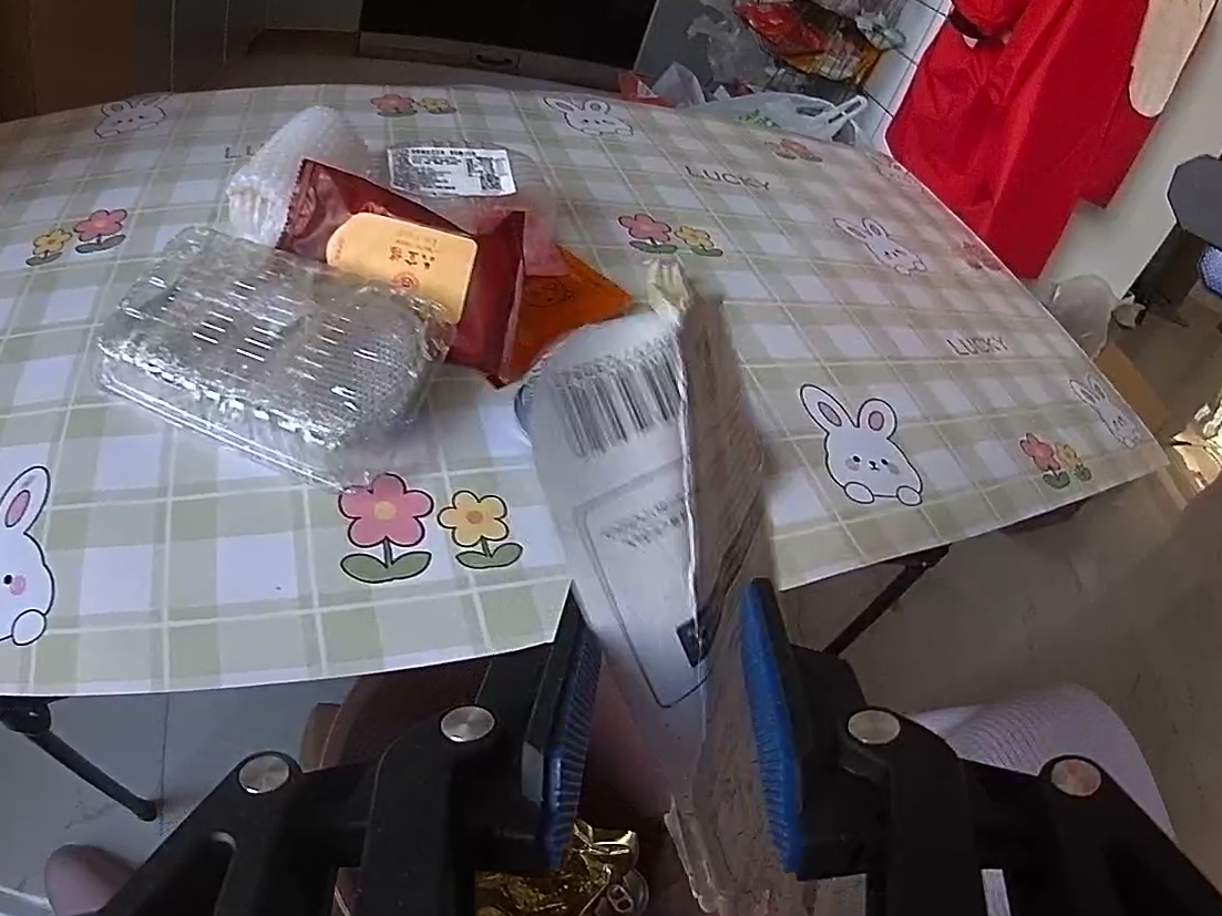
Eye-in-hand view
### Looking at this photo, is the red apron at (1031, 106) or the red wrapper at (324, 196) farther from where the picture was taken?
red apron

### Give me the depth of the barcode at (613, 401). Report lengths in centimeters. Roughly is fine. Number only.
11

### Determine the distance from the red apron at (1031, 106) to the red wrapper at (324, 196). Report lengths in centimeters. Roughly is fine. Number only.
89

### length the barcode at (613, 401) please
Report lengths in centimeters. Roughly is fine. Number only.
2

